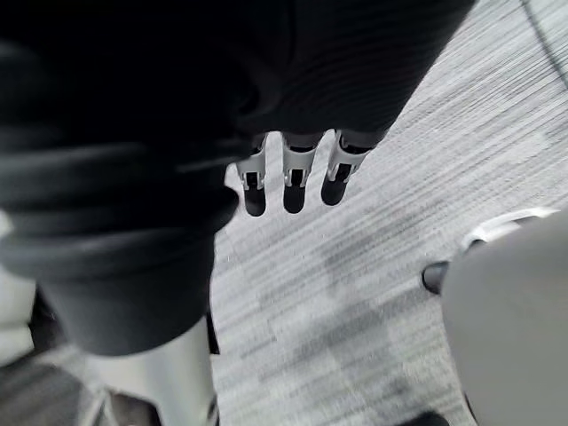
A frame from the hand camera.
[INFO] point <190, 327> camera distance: 0.067 meters.
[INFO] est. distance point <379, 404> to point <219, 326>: 0.367 meters.
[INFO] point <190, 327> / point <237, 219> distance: 0.590 meters.
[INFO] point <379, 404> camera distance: 0.495 meters.
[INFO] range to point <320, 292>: 0.557 meters.
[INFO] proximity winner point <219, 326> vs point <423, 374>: Point <423, 374>.
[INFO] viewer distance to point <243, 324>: 0.614 meters.
